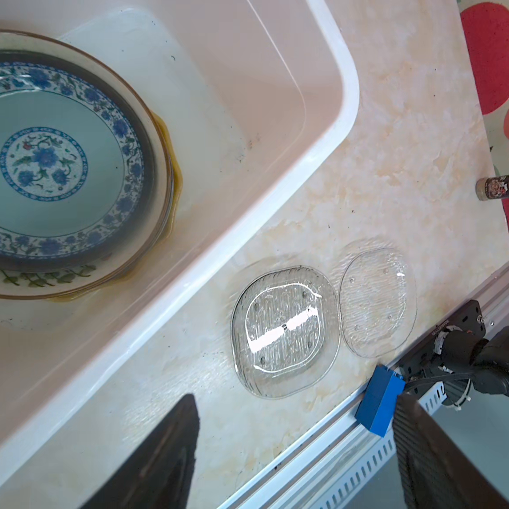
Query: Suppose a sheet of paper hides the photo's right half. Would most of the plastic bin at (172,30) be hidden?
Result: no
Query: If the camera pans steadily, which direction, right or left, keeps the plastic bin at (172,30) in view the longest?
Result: left
